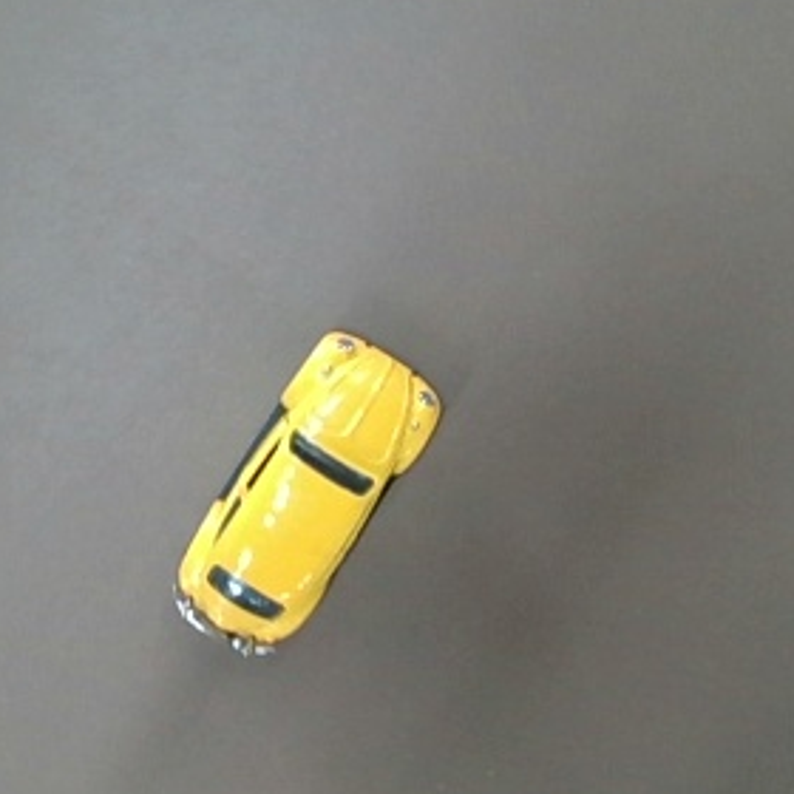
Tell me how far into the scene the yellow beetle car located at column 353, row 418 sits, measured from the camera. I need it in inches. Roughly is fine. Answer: 14
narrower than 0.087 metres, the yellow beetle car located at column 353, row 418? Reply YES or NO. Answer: YES.
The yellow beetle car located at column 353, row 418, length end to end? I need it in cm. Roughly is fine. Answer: 11
